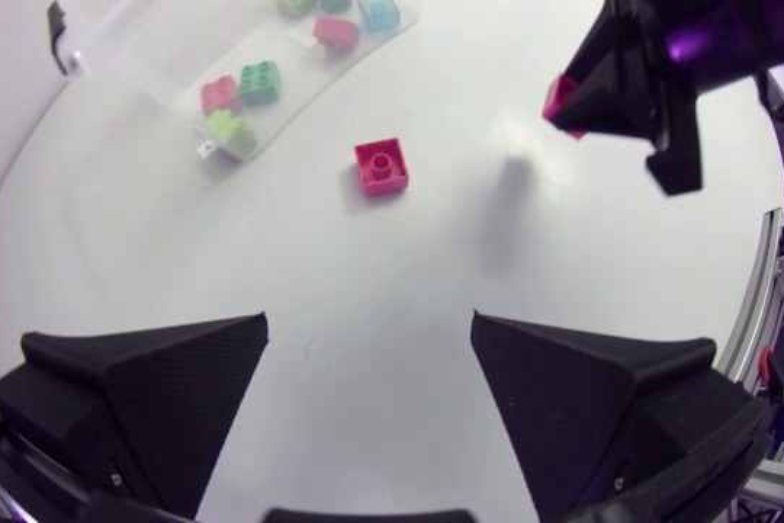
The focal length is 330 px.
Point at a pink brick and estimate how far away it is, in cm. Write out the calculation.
Pixel: (379, 160)
Edges: (377, 143), (387, 193)
Span in pixels = √((387 − 377)² + (193 − 143)²) = 51 px
True span ≈ 3.6 cm
Depth = focal length × true span ÷ span in pixels = 330 × 3.6 ÷ 51 = 23.3 cm
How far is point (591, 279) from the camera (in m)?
0.209
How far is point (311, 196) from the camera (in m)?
0.239
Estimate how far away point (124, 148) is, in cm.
27.2
